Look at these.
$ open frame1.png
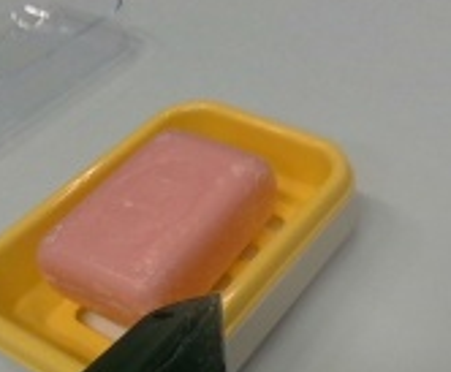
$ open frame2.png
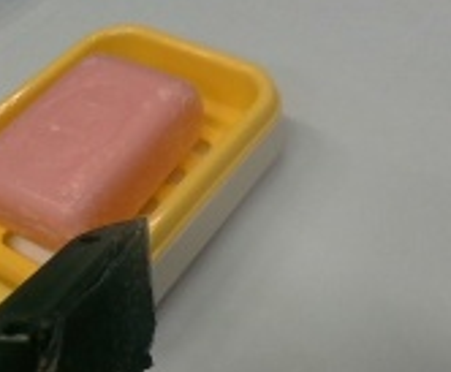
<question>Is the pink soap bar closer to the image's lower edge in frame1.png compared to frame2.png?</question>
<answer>yes</answer>
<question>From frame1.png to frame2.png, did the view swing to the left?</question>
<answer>no</answer>
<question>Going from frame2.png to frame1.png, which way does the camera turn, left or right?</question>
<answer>left</answer>
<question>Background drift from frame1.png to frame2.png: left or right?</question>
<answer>left</answer>
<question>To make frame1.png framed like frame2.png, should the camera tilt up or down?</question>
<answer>down</answer>
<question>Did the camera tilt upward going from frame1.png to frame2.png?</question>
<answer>no</answer>
